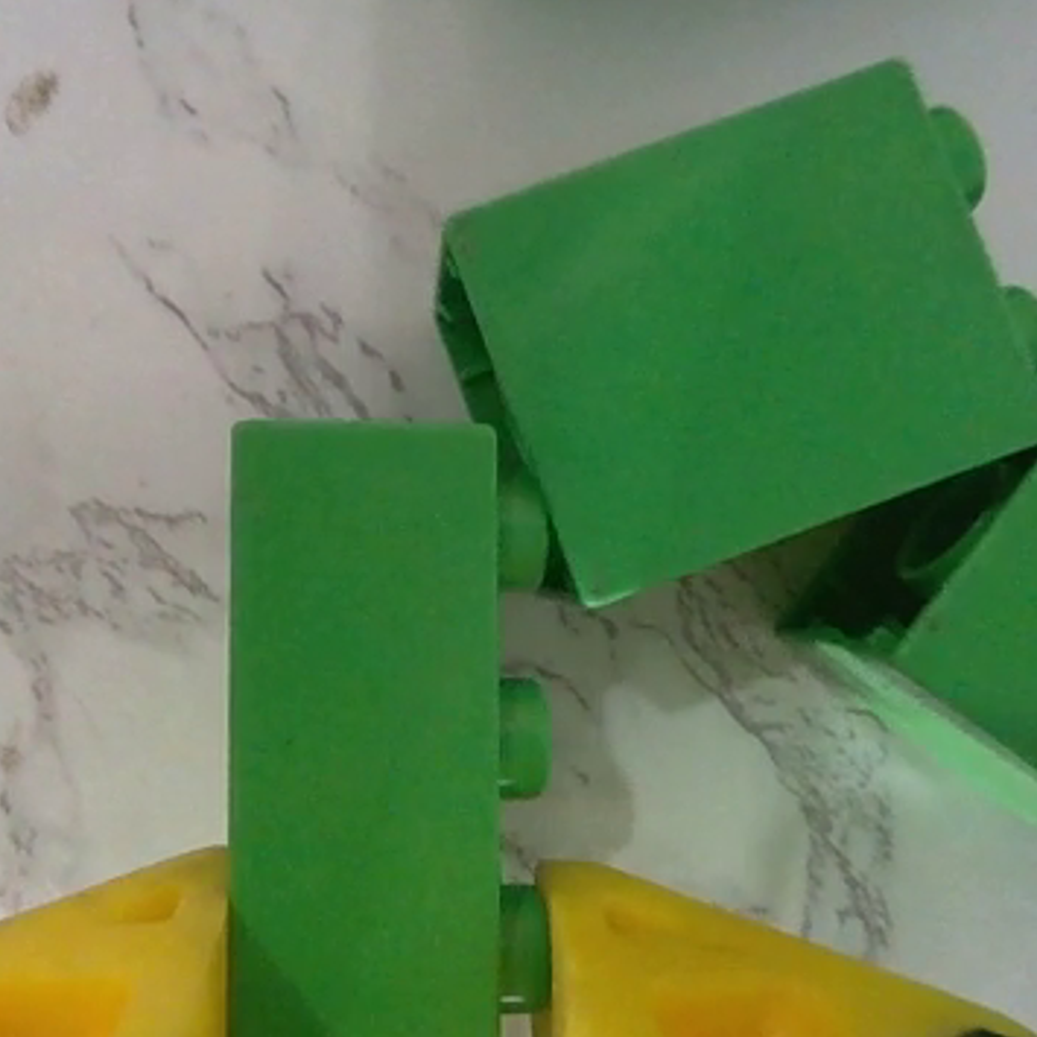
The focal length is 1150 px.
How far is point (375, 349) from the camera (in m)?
0.12
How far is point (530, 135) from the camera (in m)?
0.12
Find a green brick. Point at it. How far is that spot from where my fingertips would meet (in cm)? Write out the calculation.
Where the fingertips would meet: pixel (395, 917), depth: about 9.3 cm
Green brick: pixel (366, 699), depth: about 8.2 cm
Forward = object depth - fingertip depth = 8.2 - 9.3 = -1.1 cm
Right of the fingertips: about -0.2 cm
Down from the fingertips: about -2.0 cm
Total distance = sqrt(forward^2 + right^2 + down^2) = sqrt((-1.1)^2 + (-0.2)^2 + (-2.0)^2) = 2.3 cm
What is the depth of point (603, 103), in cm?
12.1
